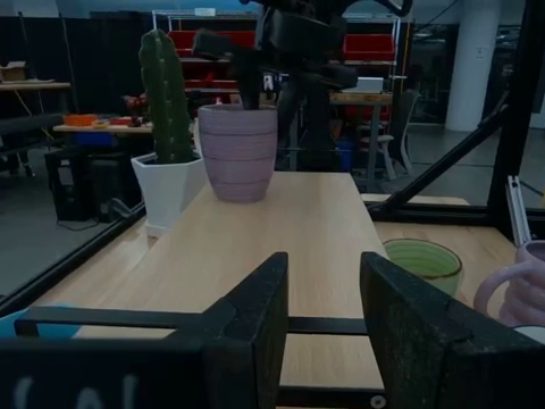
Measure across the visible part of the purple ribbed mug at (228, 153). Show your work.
True size ≈ 8.1 cm
Edges: (202, 153), (275, 153)
Apparent size = 275 − 202 = 73 px
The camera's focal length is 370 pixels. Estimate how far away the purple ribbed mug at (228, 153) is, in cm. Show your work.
Depth = focal length × true size ÷ apparent size = 370 × 8.1 ÷ 73 = 41.1 cm
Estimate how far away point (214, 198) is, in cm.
42.9
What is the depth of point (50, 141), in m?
3.675
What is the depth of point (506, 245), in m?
0.668
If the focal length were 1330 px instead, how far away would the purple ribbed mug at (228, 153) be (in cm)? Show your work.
Depth = focal length × true size ÷ apparent size = 1330 × 8.1 ÷ 73 = 147.6 cm
